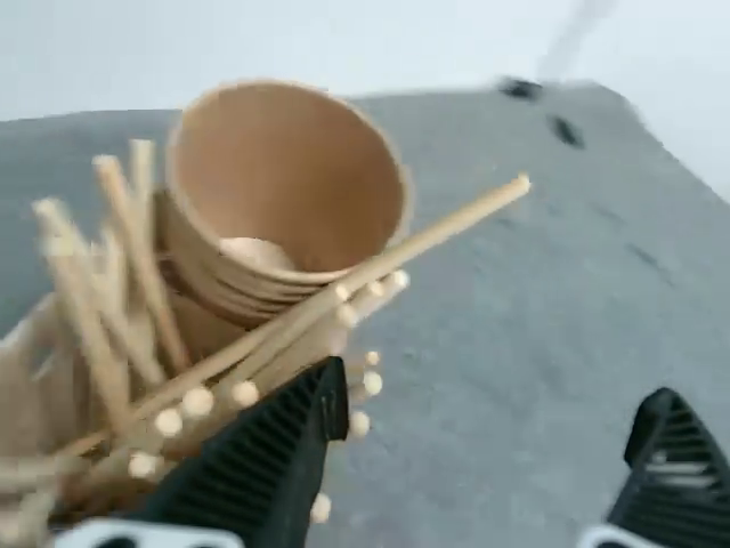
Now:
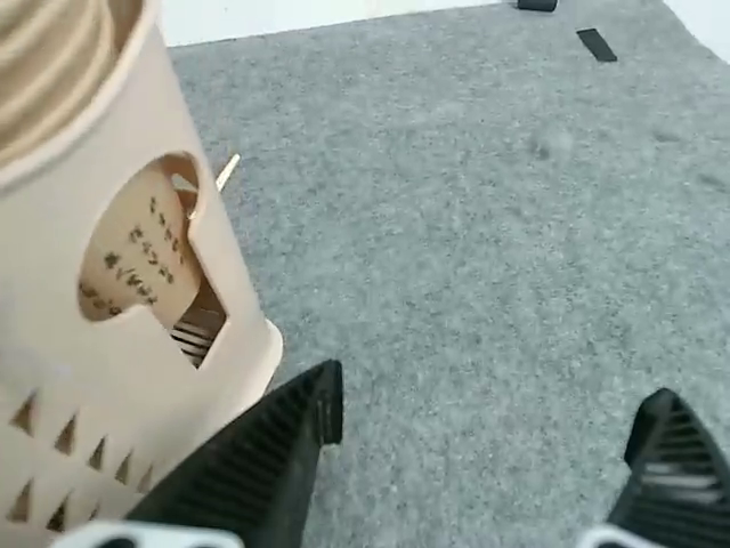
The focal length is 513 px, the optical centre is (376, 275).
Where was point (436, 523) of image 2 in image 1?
[401, 491]
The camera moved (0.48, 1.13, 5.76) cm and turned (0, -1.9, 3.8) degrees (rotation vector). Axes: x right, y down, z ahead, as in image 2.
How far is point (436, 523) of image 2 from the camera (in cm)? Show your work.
In image 1: (401, 491)
Lens distortion: small
Corrected for the turn = (401, 491) rotated by (0, 1.9, -3.8) degrees = (432, 489)
Shift in y = 489 - 523 = -34 px
Pixels from centre = 489 - 275 = 214 px
Depth = (focal length * move down - pixels from centre * move ahead) / shift = (513 * 1.13 - 214 * 5.76) / (-34) = (579.69 - 1232.64) / (-34) = -652.95 / (-34) = 19.2 cm
